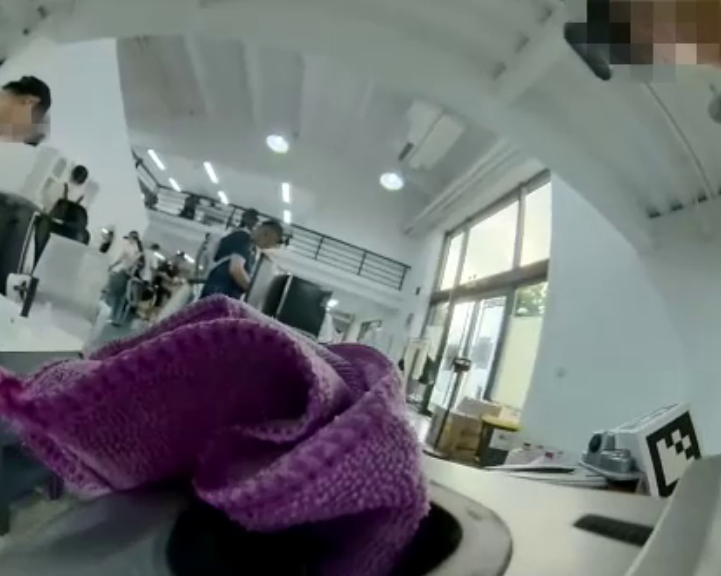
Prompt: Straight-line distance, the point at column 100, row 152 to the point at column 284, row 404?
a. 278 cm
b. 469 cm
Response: b

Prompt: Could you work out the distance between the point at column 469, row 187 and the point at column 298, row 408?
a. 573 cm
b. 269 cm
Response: a

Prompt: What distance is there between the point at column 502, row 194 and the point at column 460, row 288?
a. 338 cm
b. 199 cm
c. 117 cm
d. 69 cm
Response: b

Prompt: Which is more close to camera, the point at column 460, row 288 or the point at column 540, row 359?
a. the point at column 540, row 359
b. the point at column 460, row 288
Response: a

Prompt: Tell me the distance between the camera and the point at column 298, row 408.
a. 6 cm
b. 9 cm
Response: b

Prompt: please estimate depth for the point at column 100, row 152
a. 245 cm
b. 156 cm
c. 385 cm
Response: a

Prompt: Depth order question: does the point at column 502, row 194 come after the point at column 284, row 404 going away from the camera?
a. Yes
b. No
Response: a

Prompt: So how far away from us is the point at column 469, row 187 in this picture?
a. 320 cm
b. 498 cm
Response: b

